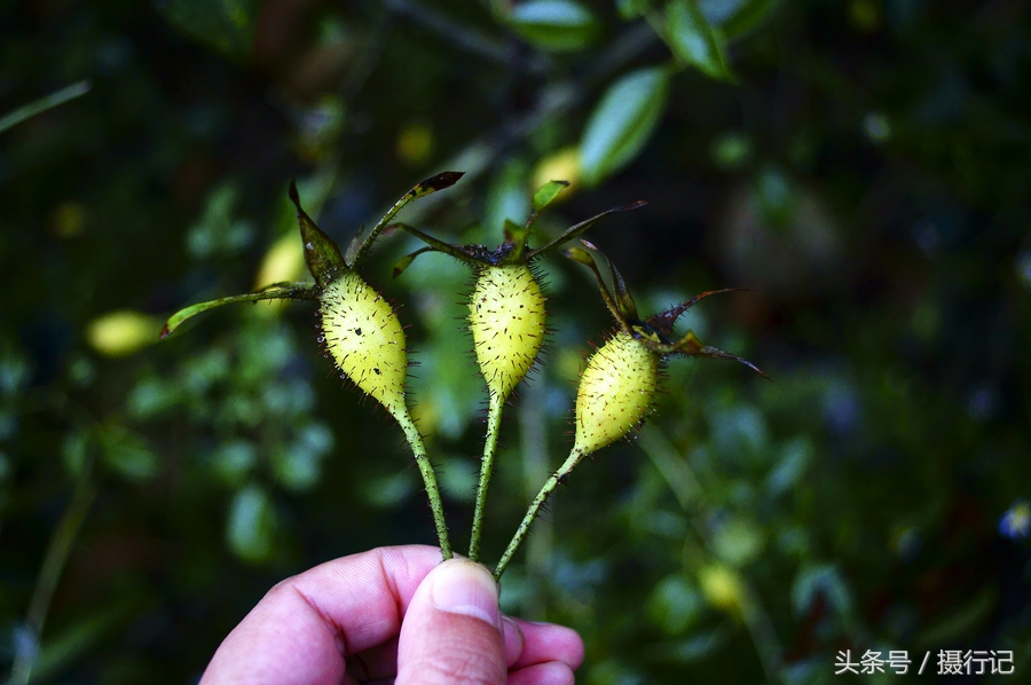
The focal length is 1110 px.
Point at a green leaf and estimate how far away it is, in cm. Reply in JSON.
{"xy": [238, 298], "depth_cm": 19.8}
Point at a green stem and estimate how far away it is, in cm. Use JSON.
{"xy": [486, 472], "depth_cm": 20.0}
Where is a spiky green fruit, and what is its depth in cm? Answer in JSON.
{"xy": [366, 340], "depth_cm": 20.9}
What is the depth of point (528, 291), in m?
0.211
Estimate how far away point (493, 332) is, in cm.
20.9
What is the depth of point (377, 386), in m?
0.212
